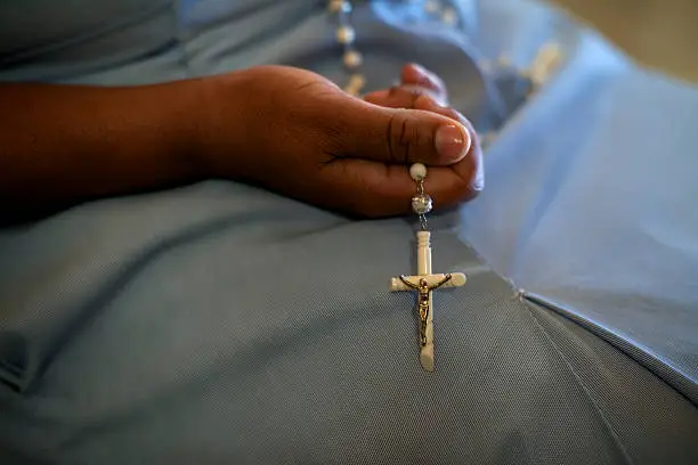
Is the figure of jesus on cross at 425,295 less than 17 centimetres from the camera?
no
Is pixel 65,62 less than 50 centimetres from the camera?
yes
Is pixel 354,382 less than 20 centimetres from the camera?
no
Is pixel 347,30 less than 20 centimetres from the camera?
no
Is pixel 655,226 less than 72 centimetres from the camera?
yes
